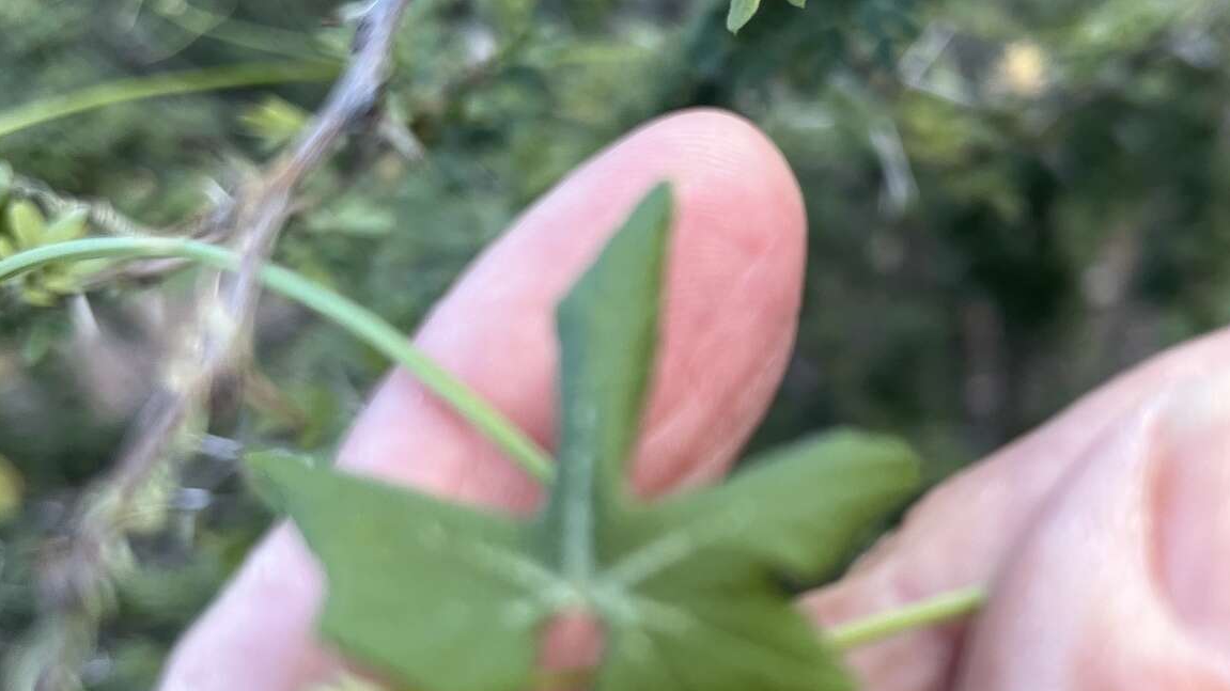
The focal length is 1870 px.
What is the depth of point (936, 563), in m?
0.15
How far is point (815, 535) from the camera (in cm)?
8.9
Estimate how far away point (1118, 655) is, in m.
0.12
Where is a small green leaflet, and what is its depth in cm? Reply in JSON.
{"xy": [605, 550], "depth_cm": 9.4}
